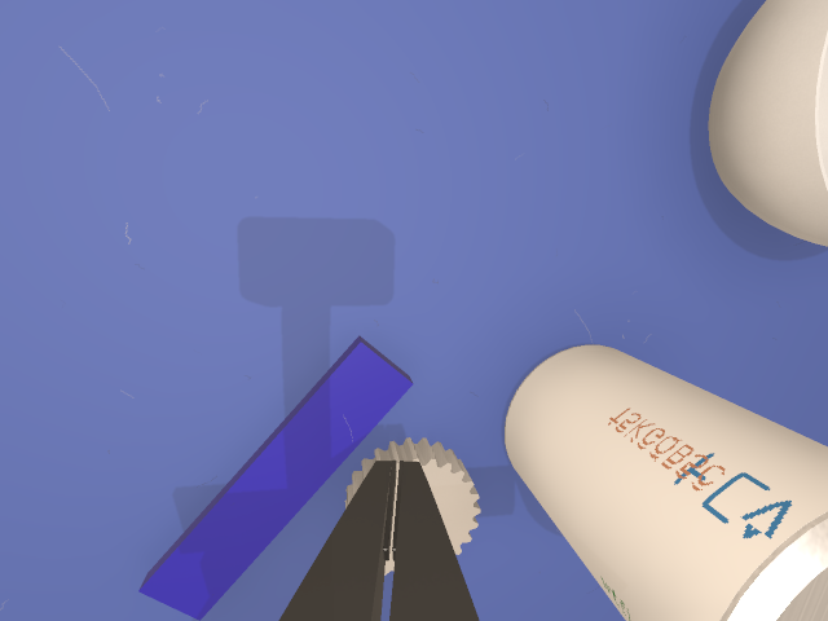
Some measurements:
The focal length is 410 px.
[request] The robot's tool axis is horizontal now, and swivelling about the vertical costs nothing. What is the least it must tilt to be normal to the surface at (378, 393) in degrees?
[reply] 90°
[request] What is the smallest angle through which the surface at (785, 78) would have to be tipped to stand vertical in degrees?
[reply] 5°
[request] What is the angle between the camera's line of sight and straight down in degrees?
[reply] 17°
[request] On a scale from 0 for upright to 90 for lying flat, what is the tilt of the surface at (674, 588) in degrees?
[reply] 0°
